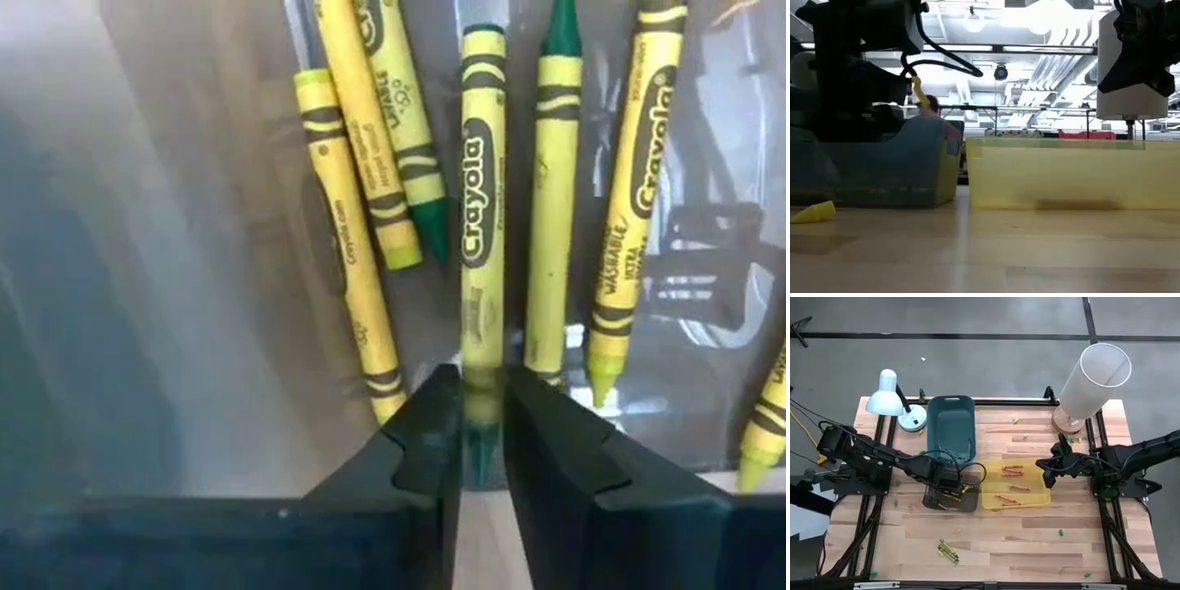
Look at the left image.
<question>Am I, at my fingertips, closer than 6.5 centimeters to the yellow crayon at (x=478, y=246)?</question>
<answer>Yes</answer>
